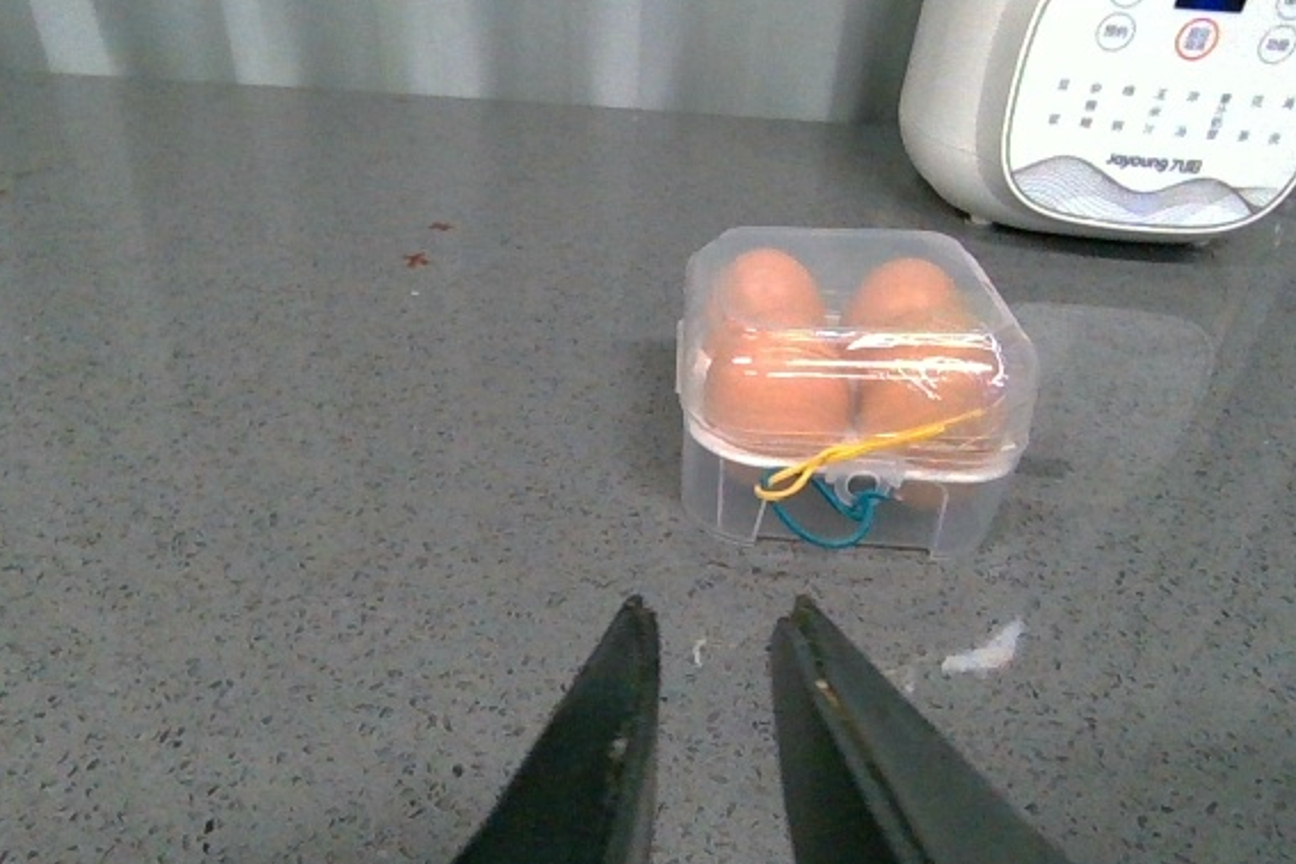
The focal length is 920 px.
Input: Would the camera flash's light be weaker by the time it reached the white kitchen appliance at (1132, 69) than at the smooth orange-brown egg at (776, 394)?
A) yes B) no
Output: A
Input: Suppose this photo were printed on window glass so it reads correctly from indoors. Seen from indoors, is the smooth orange-brown egg at (776, 394) to the right or left of the white kitchen appliance at (1132, 69)?
A) left B) right
Output: A
Input: Which way should the white kitchen appliance at (1132, 69) slide to get farther from the centre of the photo, right or left?
A) right B) left
Output: A
Input: Towing the smooth orange-brown egg at (776, 394) and the white kitchen appliance at (1132, 69) away from the lens together, is the smooth orange-brown egg at (776, 394) the trailing one?
A) yes B) no
Output: A
